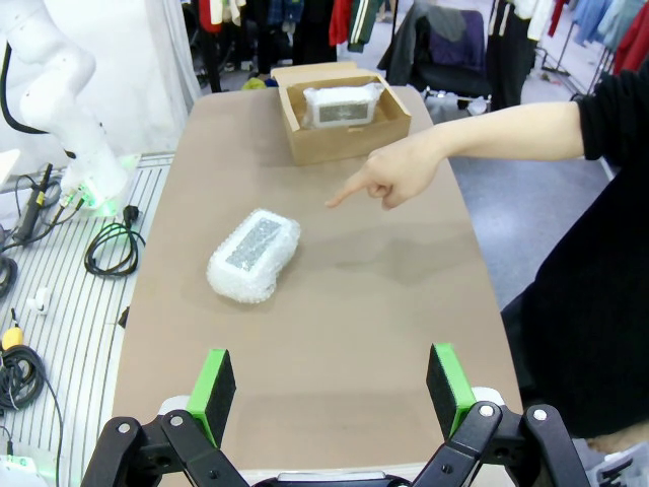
[request] For this image, determine the depth of point (x=568, y=393). Give it in cm. Tell me briefly.
[reply] Looks like 50.1 cm.
[request] Assess if point (x=189, y=188) is at a larger distance from the camera than point (x=569, y=410).
[reply] yes
[request] How much farther from the viewer is point (x=555, y=45) than point (x=389, y=239)? Give it in cm. Tell me briefly.
[reply] Looks like 285.4 cm.
[request] What distance is there between point (x=568, y=393) and point (x=555, y=45)? Give it in cm. Tell me briefly.
[reply] They're about 477.5 cm apart.
[request] I'm wondering how far point (x=433, y=285) is from point (x=389, y=239). Give it in cm. Tell me briefly.
[reply] They're about 11.0 cm apart.
